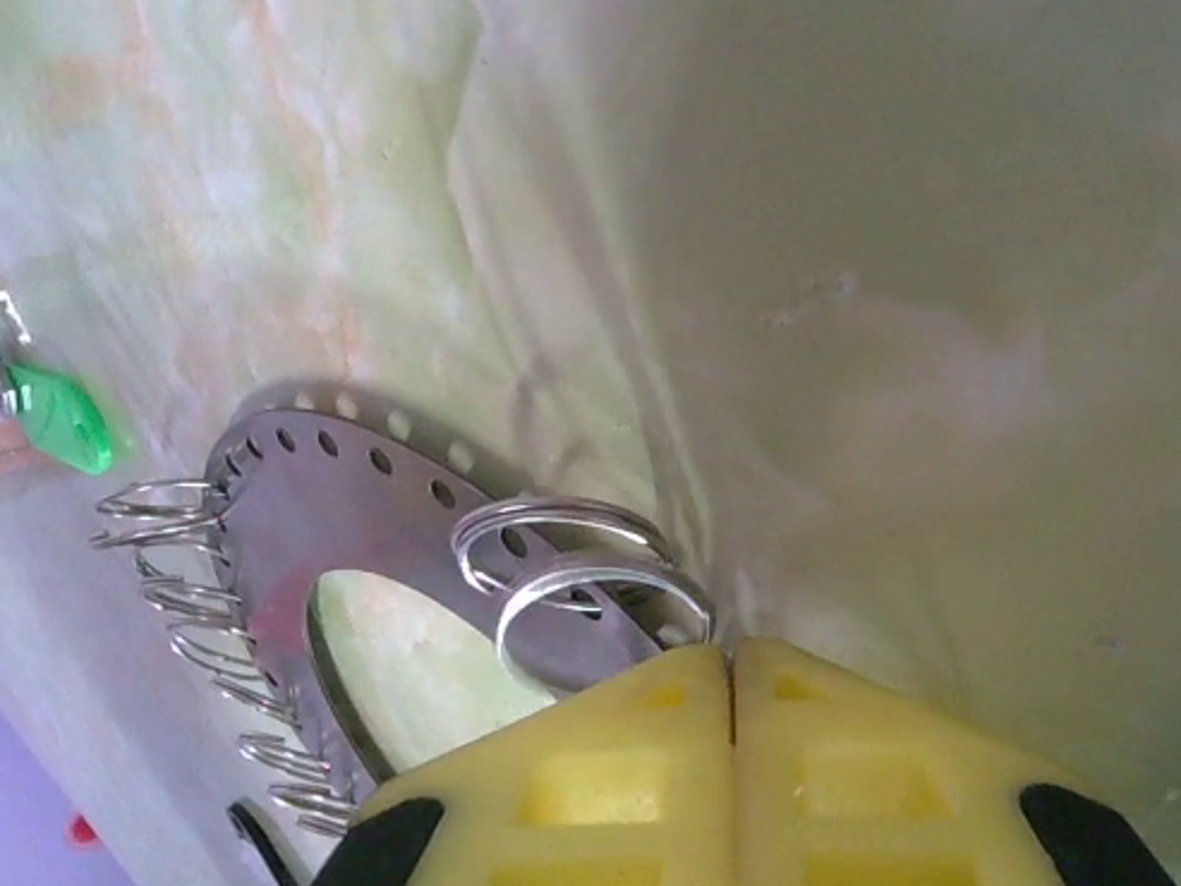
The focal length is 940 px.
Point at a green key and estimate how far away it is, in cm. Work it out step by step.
Pixel: (61, 417)
Opposite edges: (34, 367), (88, 474)
Size in pixels = sqrt((88 - 34)^2 + (474 - 367)^2) = 120 px
Physical size: about 2.6 cm
Distance from the camera = focal length * physical size / size in pixels = 940 * 2.6 / 120 = 20.4 cm
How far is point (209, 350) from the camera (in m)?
0.15
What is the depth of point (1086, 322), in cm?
6.1
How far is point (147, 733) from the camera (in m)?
0.32
